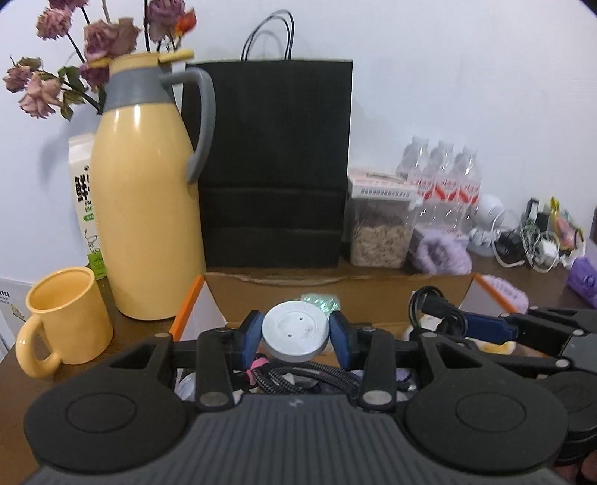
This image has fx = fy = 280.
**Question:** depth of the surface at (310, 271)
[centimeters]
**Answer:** approx. 45 cm

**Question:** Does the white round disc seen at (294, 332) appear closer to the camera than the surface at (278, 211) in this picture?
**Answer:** yep

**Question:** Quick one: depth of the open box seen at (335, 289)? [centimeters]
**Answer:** approx. 30 cm

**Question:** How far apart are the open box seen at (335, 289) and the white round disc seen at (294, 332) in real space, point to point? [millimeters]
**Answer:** approx. 169 mm

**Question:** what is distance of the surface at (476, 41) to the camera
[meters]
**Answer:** approx. 0.40 m

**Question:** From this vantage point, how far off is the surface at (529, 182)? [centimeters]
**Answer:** approx. 54 cm

